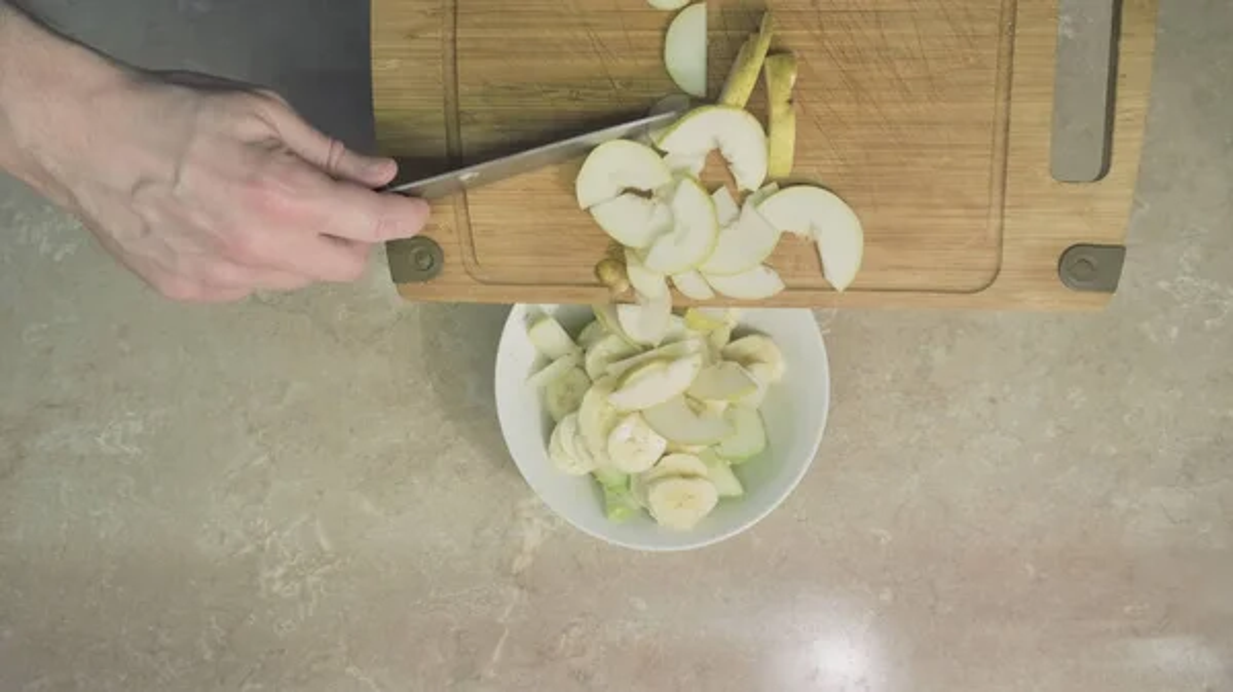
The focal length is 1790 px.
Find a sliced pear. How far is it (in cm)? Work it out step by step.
Pixel: (779, 113)
Edges: (779, 177), (781, 54)
Apparent size = sqrt((781 - 779)^2 + (177 - 54)^2) = 123 px
Physical size: about 6.3 cm
Depth = focal length * physical size / apparent size = 1790 * 6.3 / 123 = 91.7 cm
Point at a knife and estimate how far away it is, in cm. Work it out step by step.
Pixel: (527, 159)
Edges: (387, 191), (683, 111)
Apparent size = sqrt((683 - 387)^2 + (191 - 111)^2) = 307 px
Physical size: about 15.9 cm
Depth = focal length * physical size / apparent size = 1790 * 15.9 / 307 = 92.7 cm
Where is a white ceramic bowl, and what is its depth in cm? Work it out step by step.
Pixel: (757, 473)
Edges: (506, 440), (823, 428)
Apparent size = sqrt((823 - 506)^2 + (440 - 428)^2) = 317 px
Physical size: about 17.9 cm
Depth = focal length * physical size / apparent size = 1790 * 17.9 / 317 = 101.1 cm
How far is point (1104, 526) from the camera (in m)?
1.059
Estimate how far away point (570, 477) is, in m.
1.025
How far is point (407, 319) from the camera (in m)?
1.092
